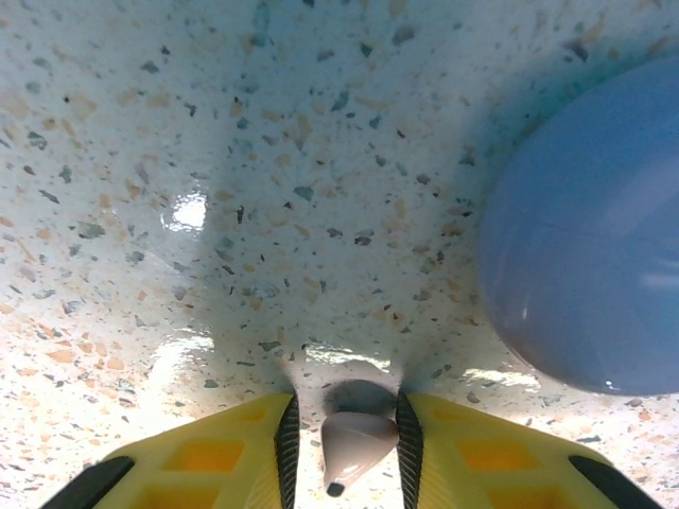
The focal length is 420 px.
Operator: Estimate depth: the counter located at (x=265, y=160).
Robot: 6.2 centimetres
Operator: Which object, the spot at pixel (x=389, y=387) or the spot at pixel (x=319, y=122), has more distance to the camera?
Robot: the spot at pixel (x=389, y=387)
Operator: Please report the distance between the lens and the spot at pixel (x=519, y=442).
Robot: 6.7 centimetres
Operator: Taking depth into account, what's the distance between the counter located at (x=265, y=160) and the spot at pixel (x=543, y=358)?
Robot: 5.1 centimetres
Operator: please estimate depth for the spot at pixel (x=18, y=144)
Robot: 6.1 centimetres
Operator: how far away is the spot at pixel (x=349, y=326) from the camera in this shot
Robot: 7.9 centimetres
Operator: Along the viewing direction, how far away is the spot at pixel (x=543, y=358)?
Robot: 6.1 centimetres
